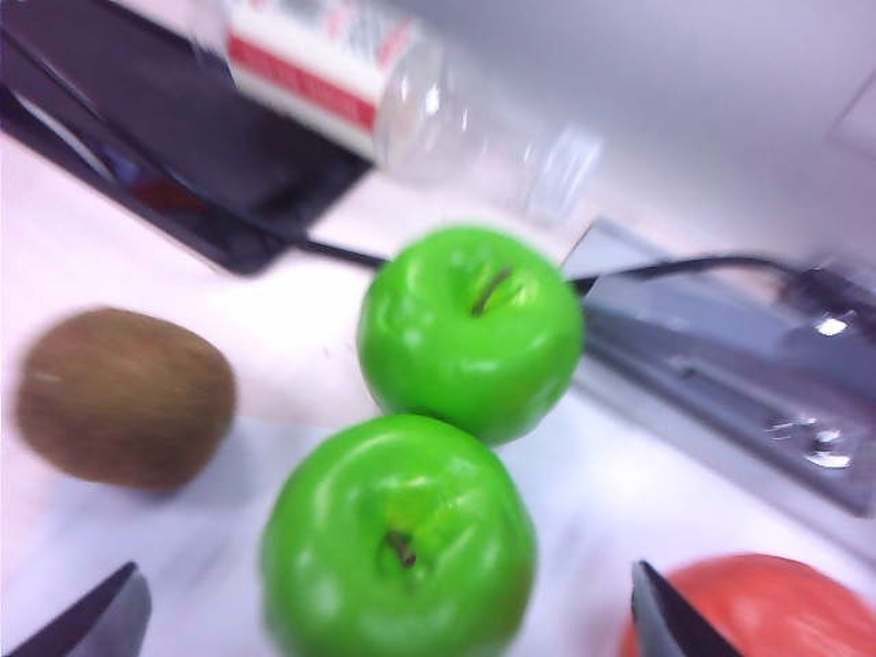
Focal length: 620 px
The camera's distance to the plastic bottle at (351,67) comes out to 27.8 cm.
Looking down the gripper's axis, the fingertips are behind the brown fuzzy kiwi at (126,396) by 9.2 cm.
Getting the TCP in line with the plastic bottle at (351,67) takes 3.8 cm left and 3.5 cm up.
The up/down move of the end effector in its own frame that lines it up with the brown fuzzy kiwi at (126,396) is 4.0 cm down.
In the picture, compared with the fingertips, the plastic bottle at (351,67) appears higher.
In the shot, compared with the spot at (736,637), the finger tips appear higher.
